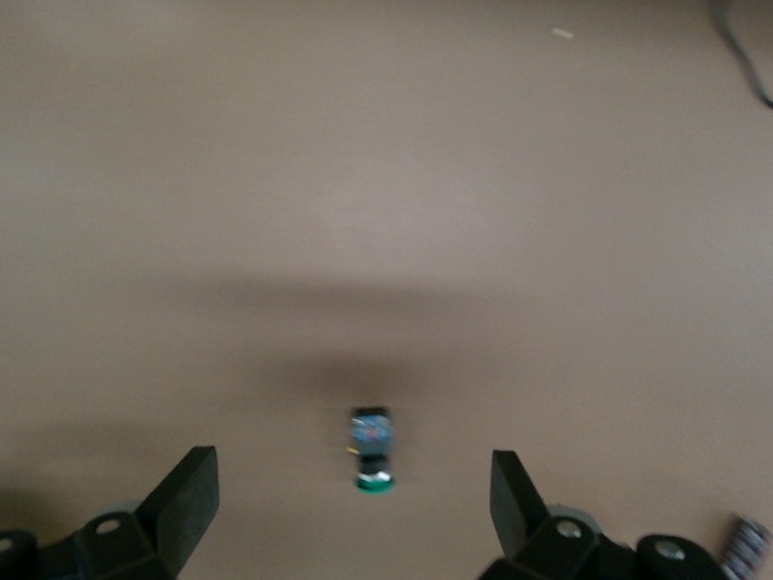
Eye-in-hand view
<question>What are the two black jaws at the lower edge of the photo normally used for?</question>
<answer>Gripping objects</answer>
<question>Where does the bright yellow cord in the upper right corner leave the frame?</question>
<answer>The cord in the upper right corner is dark grey rather than bright yellow, and it leaves at the top and right edges.</answer>
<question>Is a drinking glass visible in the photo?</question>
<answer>No, there is none.</answer>
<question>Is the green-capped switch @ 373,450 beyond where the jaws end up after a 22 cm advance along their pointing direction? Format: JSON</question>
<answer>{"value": true}</answer>
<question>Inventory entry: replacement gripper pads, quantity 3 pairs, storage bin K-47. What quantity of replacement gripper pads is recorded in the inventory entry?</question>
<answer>3 pairs</answer>
